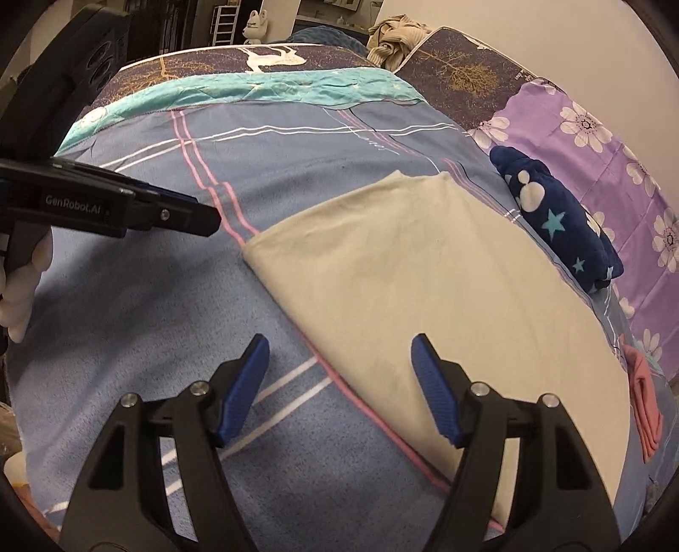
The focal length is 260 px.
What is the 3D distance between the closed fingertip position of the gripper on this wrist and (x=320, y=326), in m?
0.017

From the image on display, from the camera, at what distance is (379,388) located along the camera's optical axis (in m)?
0.126

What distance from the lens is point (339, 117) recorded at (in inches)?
17.67

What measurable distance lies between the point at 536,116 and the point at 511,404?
114.5cm

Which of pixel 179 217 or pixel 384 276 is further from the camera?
pixel 384 276

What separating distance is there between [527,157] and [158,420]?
66.1cm

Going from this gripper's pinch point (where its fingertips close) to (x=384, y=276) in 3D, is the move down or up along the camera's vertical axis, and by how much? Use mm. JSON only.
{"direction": "up", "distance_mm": 32}

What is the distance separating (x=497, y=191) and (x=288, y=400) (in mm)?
477

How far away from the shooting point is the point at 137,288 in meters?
0.126

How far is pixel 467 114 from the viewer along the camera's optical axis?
82.1cm

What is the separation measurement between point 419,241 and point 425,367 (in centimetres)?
13.5

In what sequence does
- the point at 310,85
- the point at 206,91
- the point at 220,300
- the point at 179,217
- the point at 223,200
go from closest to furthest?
the point at 179,217
the point at 220,300
the point at 223,200
the point at 206,91
the point at 310,85

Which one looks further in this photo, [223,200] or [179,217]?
[223,200]

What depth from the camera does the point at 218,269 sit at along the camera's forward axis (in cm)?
15.2

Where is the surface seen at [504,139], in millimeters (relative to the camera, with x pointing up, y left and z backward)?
(493, -617, -753)

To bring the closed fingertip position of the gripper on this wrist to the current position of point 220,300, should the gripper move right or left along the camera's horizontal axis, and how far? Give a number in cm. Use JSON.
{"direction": "left", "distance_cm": 7.1}

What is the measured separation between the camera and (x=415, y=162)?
32.4 cm

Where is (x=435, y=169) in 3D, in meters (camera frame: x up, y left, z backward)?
(0.143, -0.134, -0.336)

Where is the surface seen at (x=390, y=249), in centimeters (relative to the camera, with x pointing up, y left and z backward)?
(1.5, -3.7, -19.5)

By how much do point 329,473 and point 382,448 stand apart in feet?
0.099

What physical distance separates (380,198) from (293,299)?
123 millimetres

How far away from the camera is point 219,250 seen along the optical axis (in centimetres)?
16.2

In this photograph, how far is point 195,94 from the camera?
309mm

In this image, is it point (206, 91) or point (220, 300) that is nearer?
point (220, 300)

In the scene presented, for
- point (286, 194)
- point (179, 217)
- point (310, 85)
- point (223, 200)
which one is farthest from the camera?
point (310, 85)

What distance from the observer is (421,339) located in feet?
0.362

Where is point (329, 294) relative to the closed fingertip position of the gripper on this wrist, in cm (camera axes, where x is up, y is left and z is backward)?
(2.2, 0.8, -2.5)
